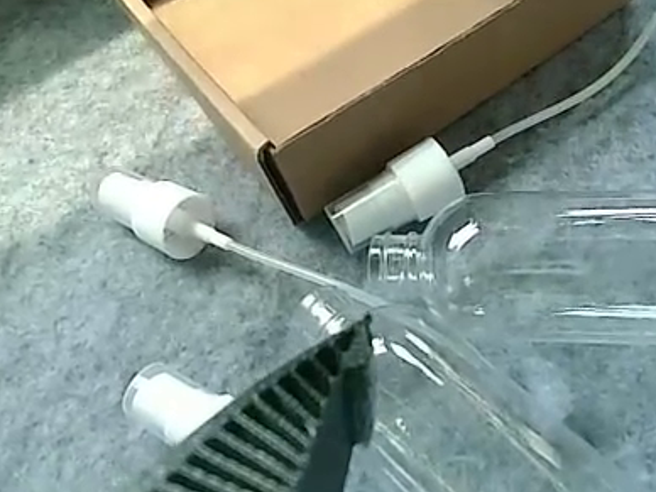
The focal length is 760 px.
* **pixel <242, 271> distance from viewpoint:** 26 cm
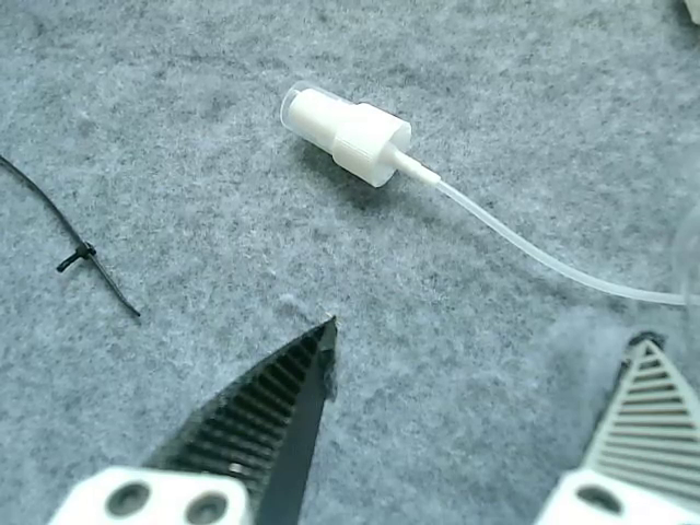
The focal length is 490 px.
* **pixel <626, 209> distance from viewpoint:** 15 cm
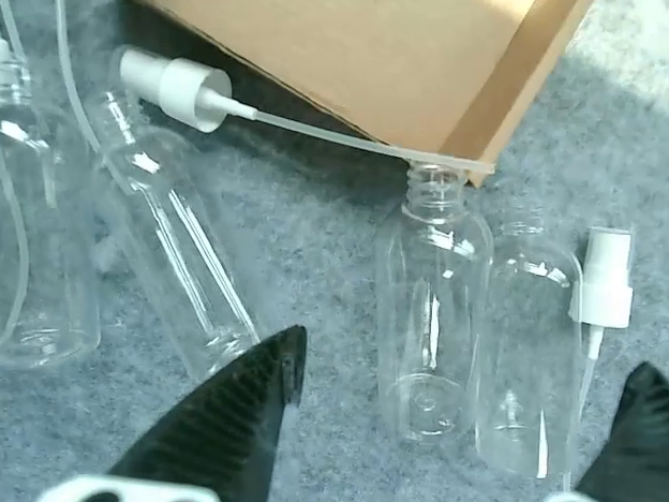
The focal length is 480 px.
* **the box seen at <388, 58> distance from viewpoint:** 20 cm
